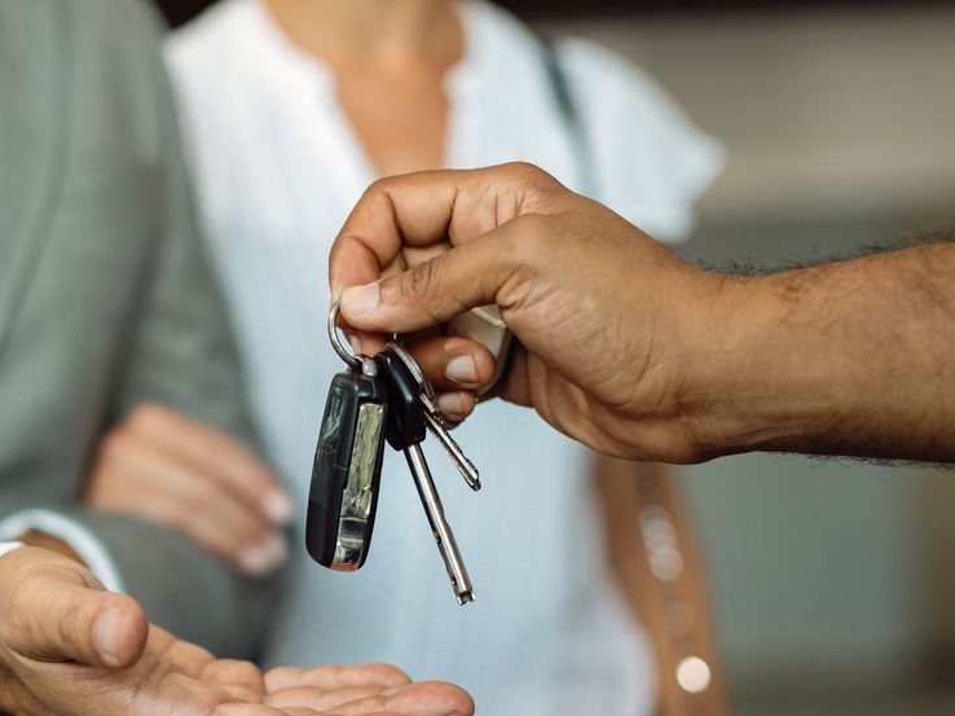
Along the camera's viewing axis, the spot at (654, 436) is 70.8 centimeters out.
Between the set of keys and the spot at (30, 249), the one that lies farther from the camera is the spot at (30, 249).
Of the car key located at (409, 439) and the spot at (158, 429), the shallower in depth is the car key located at (409, 439).
